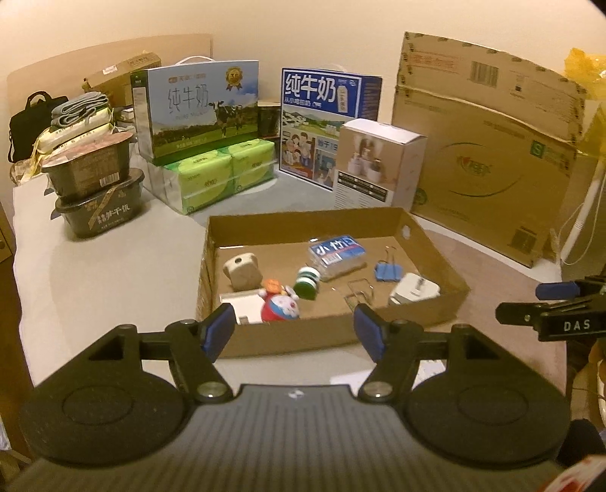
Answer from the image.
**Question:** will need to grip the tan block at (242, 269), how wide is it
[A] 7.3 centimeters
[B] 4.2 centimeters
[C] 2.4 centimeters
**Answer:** [B]

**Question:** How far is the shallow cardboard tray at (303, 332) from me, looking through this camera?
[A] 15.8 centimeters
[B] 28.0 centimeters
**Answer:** [B]

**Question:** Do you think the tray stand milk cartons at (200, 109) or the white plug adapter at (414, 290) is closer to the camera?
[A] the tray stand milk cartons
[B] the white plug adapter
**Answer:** [B]

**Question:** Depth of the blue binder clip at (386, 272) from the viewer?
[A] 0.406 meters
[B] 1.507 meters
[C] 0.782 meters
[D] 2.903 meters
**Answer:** [A]

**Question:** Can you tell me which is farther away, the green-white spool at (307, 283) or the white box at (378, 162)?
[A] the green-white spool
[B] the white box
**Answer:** [B]

